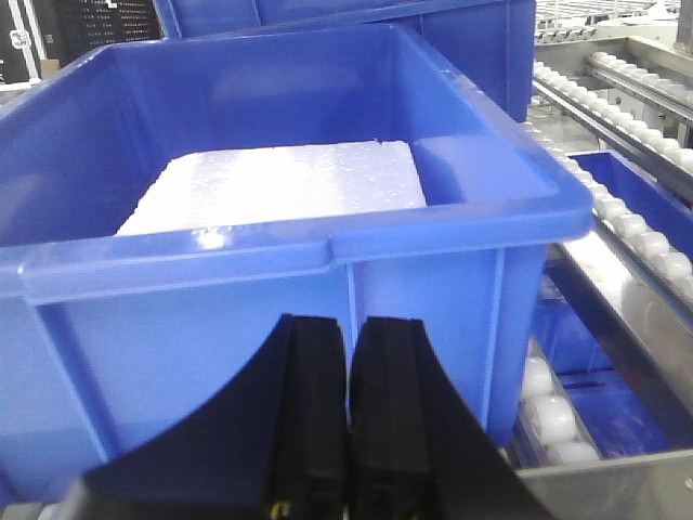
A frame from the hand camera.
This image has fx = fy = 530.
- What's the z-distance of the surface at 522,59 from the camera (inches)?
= 25.5
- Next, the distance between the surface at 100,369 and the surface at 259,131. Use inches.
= 16.8
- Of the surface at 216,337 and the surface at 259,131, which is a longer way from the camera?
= surface at 259,131
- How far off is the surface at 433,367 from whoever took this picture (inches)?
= 3.9
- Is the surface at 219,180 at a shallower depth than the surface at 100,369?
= Nope.
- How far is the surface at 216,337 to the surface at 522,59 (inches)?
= 21.9
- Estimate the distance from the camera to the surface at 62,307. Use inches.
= 9.3
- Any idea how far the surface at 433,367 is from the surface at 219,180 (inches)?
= 16.1
